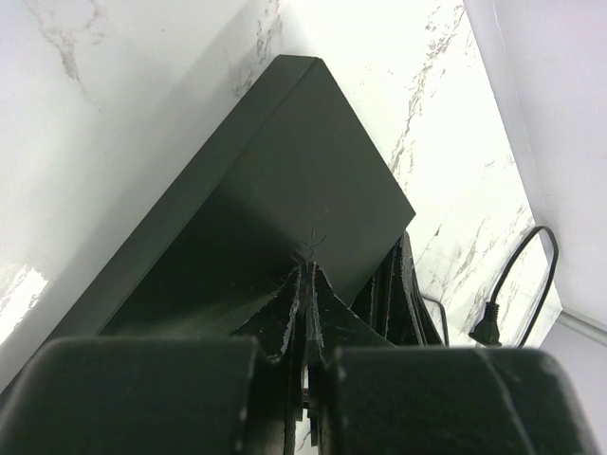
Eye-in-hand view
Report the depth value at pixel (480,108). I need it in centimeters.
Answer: 23.7 centimeters
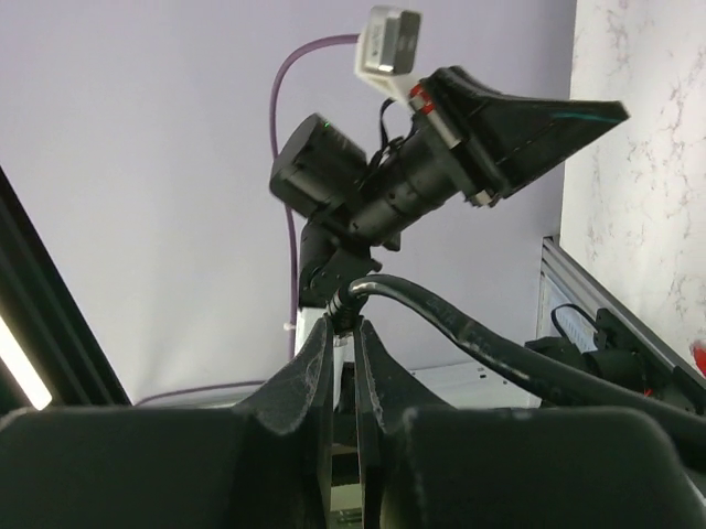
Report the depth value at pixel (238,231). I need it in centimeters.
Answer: 80.2 centimeters
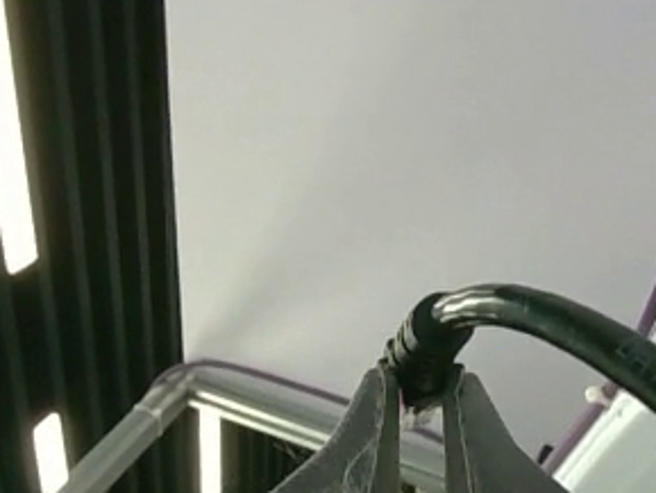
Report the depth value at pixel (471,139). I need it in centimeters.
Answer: 80.3 centimeters
